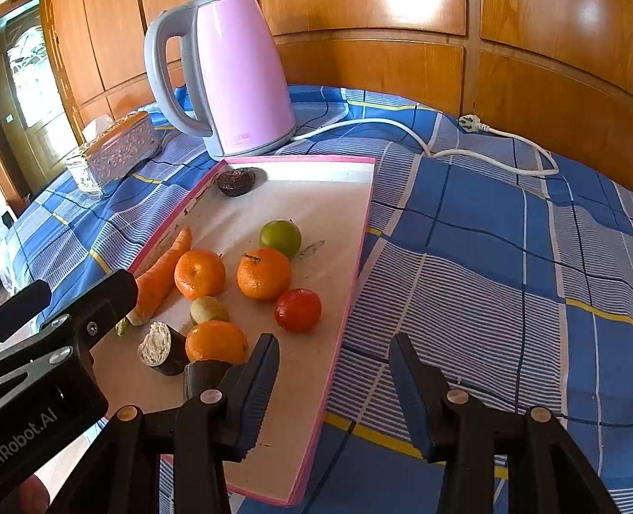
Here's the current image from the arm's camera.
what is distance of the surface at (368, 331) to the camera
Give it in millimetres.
191 mm from the camera.
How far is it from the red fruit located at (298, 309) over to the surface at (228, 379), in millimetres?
Roughly 98 mm in a straight line.
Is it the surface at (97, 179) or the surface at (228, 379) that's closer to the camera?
The surface at (228, 379), it seems.
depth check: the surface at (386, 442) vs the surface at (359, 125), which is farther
Looks like the surface at (359, 125).
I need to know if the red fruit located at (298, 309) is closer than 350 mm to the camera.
Yes
